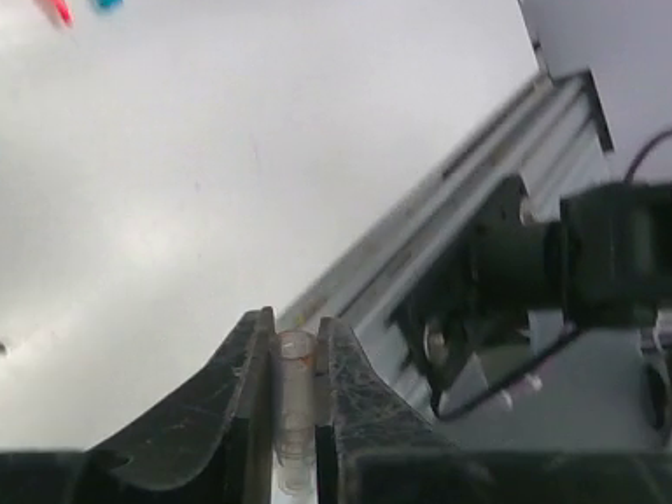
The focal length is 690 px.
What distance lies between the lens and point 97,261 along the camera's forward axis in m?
0.271

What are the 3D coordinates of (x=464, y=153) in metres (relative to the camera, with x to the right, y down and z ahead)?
(0.095, -0.073, 0.510)

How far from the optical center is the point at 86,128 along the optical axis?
0.273 metres

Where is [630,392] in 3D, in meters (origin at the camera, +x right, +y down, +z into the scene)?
(0.308, 0.147, 0.717)

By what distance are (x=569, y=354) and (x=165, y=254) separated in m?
0.432

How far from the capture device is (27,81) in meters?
0.256

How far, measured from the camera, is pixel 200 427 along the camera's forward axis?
3.35 inches

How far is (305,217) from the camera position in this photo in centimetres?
36.9

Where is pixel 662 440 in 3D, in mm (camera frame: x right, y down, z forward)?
(358, 207, 752)

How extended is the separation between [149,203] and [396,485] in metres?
0.275

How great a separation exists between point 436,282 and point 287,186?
0.137 metres

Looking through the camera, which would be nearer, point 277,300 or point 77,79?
point 77,79

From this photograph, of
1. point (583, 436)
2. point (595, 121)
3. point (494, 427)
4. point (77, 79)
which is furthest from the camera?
point (595, 121)

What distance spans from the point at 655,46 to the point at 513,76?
0.154 metres

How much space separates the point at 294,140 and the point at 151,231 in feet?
0.353

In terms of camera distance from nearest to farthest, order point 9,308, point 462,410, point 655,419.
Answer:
point 9,308 → point 462,410 → point 655,419

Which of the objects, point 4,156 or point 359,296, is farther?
point 359,296

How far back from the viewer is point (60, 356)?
0.256 metres

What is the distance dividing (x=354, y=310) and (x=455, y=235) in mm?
118

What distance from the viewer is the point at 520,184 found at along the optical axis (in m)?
0.555

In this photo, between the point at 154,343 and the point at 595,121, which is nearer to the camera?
the point at 154,343

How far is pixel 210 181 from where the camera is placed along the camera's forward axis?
0.321 m

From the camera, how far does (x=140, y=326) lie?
284 millimetres
